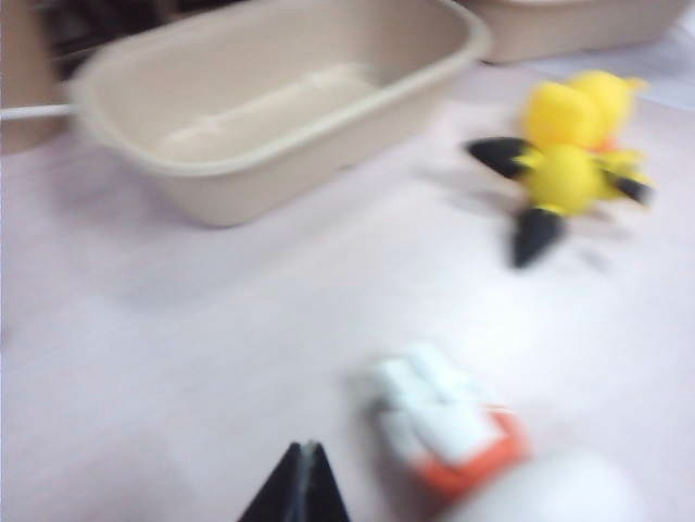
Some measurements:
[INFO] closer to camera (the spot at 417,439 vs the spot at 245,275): the spot at 417,439
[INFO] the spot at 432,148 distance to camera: 257 mm
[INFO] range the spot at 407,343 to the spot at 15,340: 145 mm
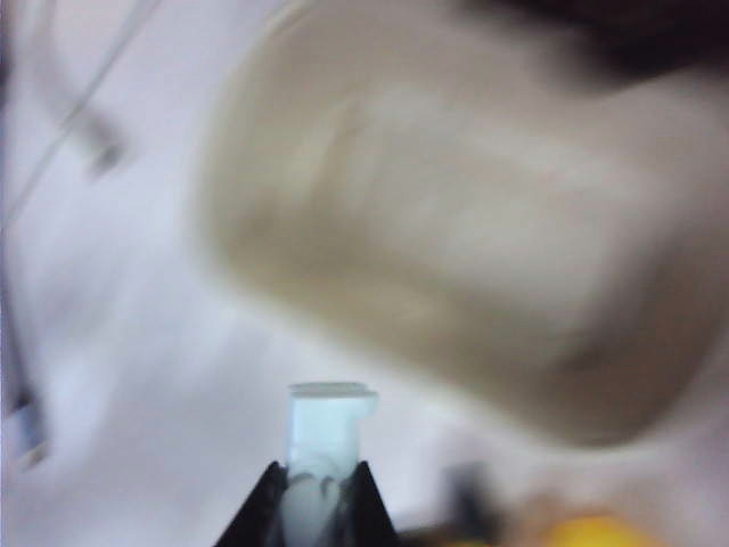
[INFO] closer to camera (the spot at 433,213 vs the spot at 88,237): the spot at 433,213
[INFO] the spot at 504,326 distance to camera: 205 mm
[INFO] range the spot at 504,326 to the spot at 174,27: 201 mm
